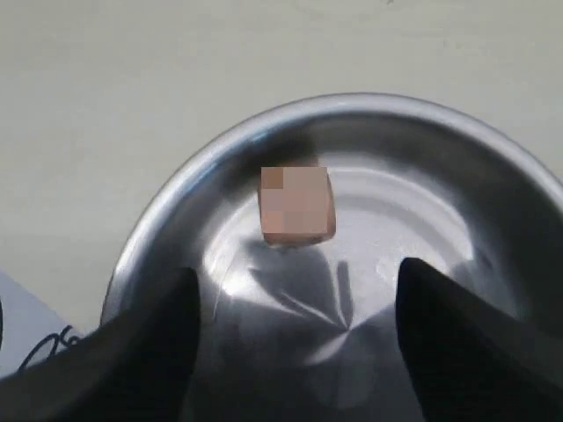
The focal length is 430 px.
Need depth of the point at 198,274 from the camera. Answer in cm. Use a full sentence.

Seen from the camera, the point at 198,274 lies at a depth of 18.6 centimetres.

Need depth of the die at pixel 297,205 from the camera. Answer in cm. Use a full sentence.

Seen from the camera, the die at pixel 297,205 lies at a depth of 16.7 centimetres.

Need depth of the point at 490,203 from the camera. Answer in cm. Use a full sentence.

Seen from the camera, the point at 490,203 lies at a depth of 17.5 centimetres.

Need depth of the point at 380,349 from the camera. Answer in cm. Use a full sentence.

Seen from the camera, the point at 380,349 lies at a depth of 18.6 centimetres.

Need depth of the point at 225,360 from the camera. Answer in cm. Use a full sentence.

Seen from the camera, the point at 225,360 lies at a depth of 18.6 centimetres.

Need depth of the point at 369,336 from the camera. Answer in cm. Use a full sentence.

Seen from the camera, the point at 369,336 lies at a depth of 18.7 centimetres.

